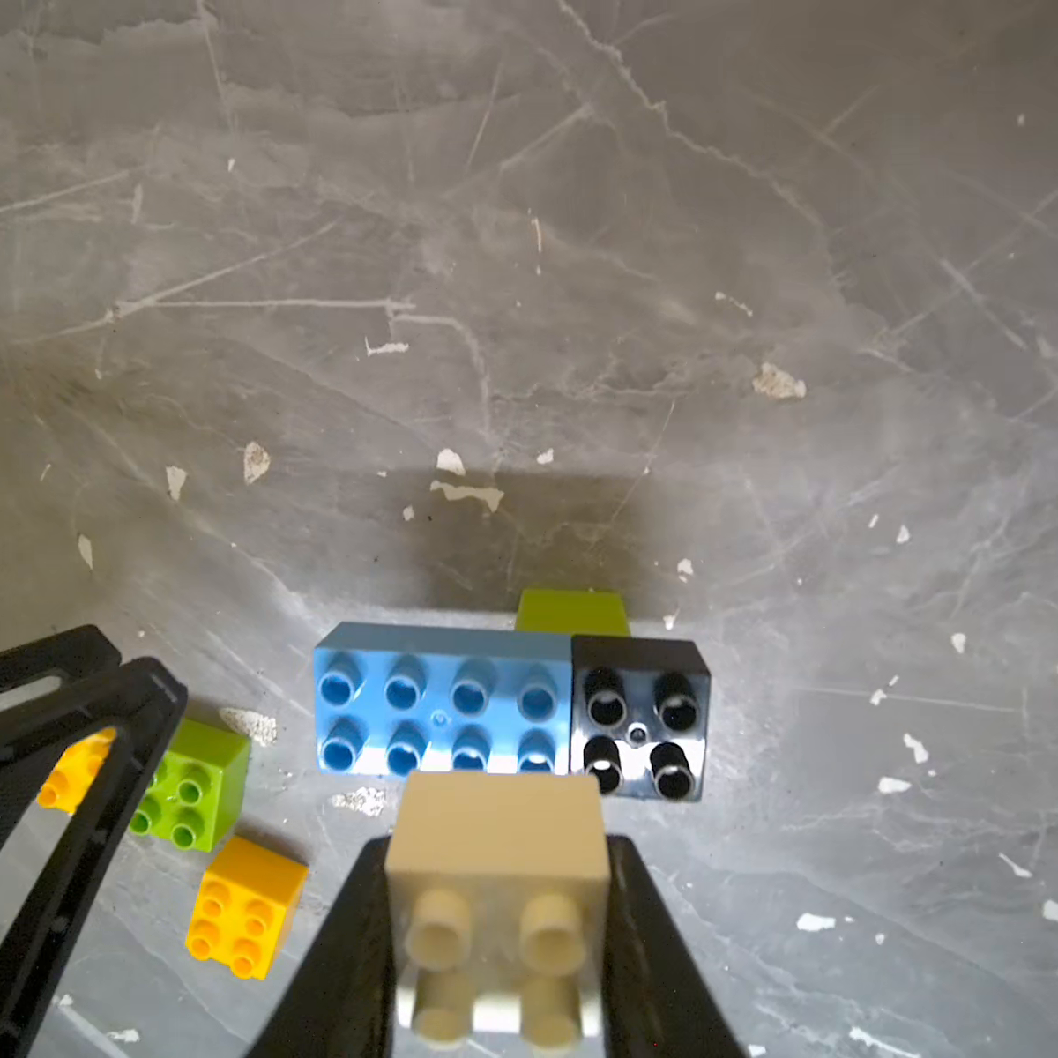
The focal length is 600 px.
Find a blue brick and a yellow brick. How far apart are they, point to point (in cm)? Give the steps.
Blue brick: at (436, 699), depth ~ 14.2 cm
Yellow brick: at (254, 883), depth ~ 21.1 cm
Offset across the image ~ 10.6 cm
Depth offset = 21.1 - 14.2 = 6.9 cm
Total distance = sqrt(offset across the image**2 + depth offset**2) = sqrt(10.6**2 + 6.9**2) = 12.6 cm
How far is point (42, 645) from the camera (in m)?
0.164
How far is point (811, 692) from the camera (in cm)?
19.5
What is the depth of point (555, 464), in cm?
19.2
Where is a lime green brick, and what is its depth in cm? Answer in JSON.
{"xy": [189, 806], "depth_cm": 20.6}
